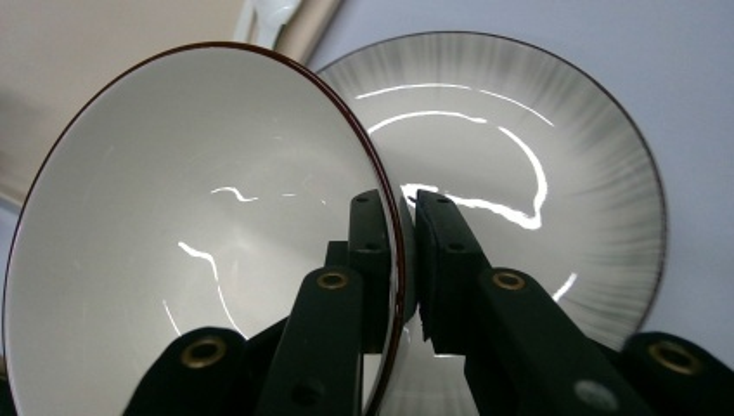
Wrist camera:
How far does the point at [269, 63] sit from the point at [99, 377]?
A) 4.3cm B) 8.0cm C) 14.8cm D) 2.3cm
C) 14.8cm
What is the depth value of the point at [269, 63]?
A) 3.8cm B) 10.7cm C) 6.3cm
B) 10.7cm
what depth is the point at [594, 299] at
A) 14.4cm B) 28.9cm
A) 14.4cm
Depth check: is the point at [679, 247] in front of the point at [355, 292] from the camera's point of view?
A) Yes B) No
B) No
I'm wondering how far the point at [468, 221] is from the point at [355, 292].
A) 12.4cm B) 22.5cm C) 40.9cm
A) 12.4cm
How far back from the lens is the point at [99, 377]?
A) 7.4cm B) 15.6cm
B) 15.6cm
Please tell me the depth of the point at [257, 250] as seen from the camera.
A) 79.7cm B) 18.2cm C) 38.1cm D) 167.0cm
B) 18.2cm
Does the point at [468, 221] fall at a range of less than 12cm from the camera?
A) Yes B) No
B) No
